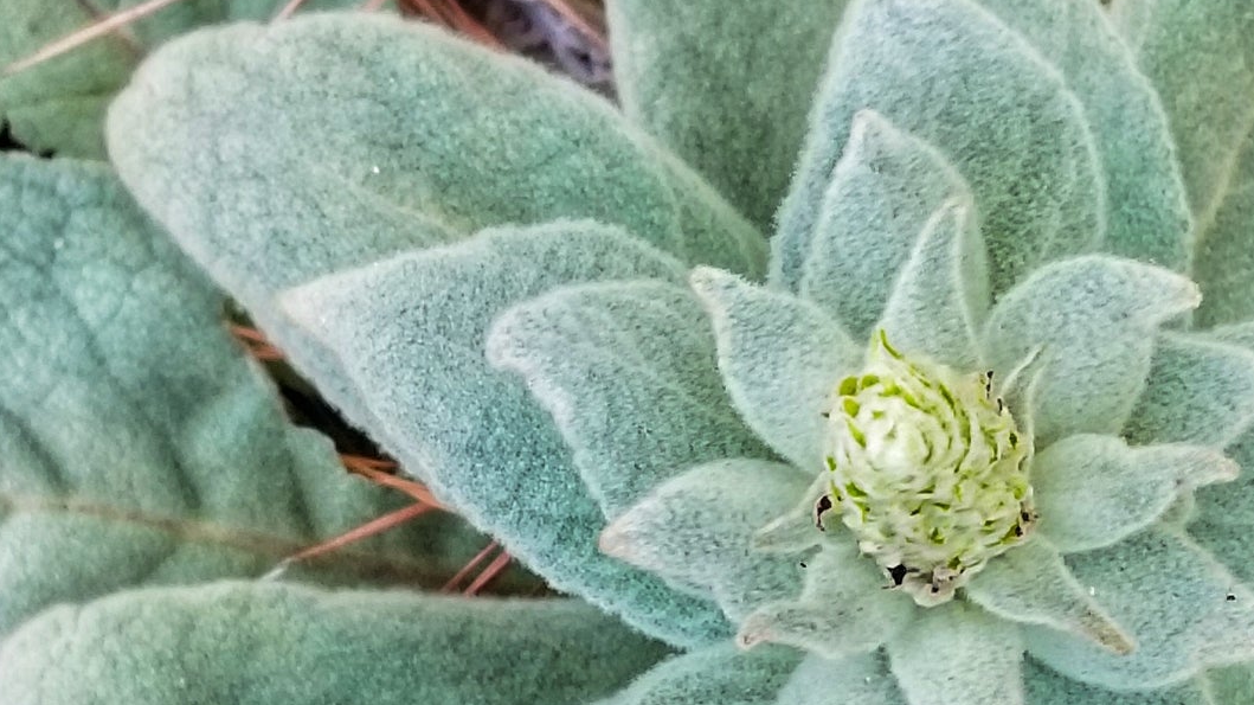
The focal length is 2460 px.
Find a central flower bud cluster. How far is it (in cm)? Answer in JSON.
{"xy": [925, 469], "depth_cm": 43.9}
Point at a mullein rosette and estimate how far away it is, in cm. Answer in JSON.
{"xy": [899, 634], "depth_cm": 49.2}
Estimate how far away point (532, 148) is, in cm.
53.0
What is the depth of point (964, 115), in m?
0.491
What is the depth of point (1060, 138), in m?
0.492
